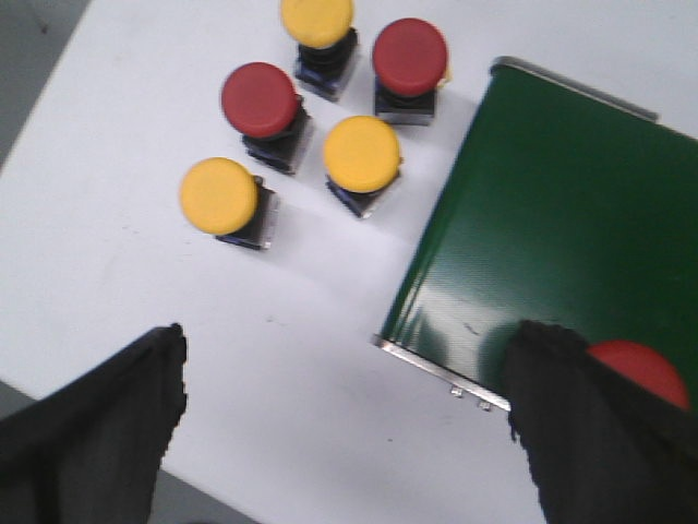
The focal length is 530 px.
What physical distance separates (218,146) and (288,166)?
5.7 centimetres

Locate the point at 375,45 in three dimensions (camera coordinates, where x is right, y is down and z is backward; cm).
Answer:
(1.3, -9.6, -26.7)

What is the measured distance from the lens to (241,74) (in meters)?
0.269

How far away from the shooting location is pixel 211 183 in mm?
263

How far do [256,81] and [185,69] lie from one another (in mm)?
109

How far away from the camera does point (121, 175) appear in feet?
1.131

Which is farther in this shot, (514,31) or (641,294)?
(514,31)

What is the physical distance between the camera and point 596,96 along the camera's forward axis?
0.261 metres

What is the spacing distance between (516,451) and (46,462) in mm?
290

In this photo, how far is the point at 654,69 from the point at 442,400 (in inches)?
9.47

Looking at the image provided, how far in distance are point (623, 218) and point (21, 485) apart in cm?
25.7

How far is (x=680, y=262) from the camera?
25.0 centimetres

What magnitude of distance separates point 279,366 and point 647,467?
0.268 meters

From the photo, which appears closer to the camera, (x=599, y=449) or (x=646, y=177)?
(x=599, y=449)

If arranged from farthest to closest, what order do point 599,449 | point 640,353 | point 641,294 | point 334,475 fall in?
point 334,475, point 641,294, point 640,353, point 599,449

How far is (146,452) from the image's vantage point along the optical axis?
0.097 m

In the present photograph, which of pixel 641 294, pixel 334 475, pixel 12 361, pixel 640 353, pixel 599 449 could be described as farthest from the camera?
pixel 12 361

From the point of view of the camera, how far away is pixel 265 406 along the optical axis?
12.58 inches

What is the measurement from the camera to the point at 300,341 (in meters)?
0.323

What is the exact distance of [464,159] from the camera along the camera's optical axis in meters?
0.266

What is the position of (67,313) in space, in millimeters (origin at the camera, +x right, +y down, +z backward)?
(-175, 47, -335)

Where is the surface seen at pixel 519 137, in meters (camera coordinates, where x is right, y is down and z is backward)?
(0.083, -0.049, -0.262)

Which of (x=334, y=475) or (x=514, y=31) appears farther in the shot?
(x=514, y=31)
